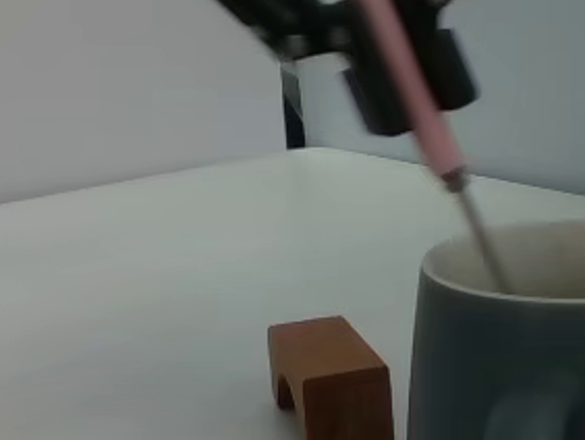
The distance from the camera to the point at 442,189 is 32in.
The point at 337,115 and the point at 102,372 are 21in apart.
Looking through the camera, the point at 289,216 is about 31in away.
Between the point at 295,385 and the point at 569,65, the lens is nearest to the point at 295,385.
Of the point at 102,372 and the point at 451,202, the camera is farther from the point at 451,202.
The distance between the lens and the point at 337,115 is 40in.
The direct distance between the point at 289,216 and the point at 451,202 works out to 4in.
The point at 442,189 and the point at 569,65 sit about 5in from each other.
